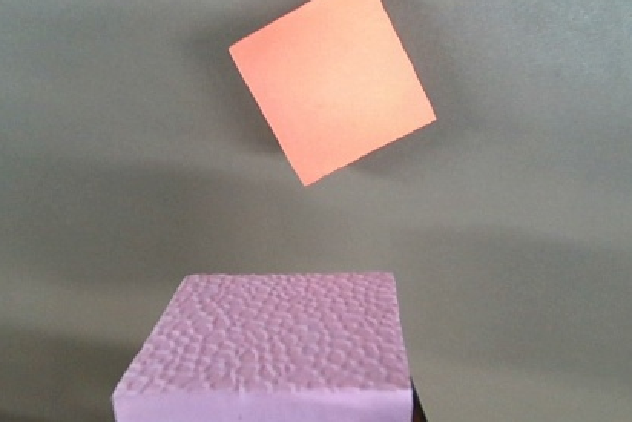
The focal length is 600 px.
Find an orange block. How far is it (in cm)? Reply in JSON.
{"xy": [332, 95], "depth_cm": 22.7}
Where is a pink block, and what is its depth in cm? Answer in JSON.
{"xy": [266, 382], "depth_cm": 12.3}
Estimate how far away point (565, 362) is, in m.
0.320
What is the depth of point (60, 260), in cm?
32.0
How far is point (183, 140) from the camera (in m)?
0.296
